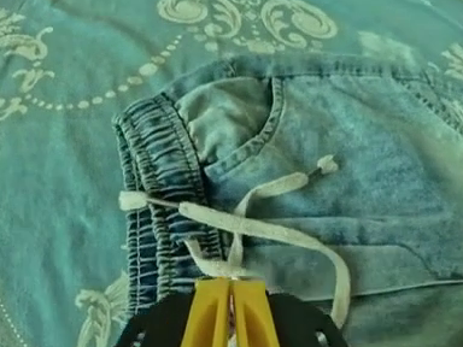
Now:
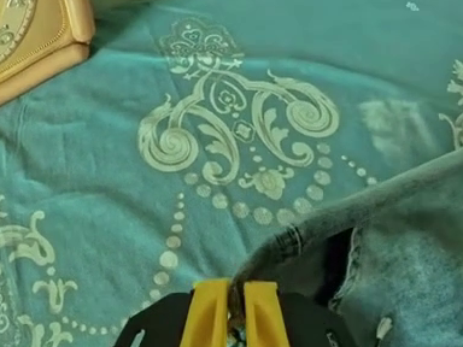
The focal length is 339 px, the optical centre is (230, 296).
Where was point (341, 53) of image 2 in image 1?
[353, 3]
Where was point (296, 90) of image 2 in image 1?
[305, 8]
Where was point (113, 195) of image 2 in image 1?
[120, 26]
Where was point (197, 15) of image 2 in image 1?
out of view
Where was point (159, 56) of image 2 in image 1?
out of view
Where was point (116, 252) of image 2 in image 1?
[102, 57]
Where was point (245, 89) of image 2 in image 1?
out of view
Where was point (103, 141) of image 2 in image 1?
out of view
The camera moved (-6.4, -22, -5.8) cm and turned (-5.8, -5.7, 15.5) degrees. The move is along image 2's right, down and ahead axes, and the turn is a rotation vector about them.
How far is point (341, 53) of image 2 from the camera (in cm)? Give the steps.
Same point in image 1: (353, 3)
Lens distortion: too large to triangulate
Depth by eye: about 41.3 cm
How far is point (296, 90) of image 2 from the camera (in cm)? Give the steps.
Same point in image 1: (305, 8)
Lens distortion: too large to triangulate
Depth by eye: about 40.5 cm
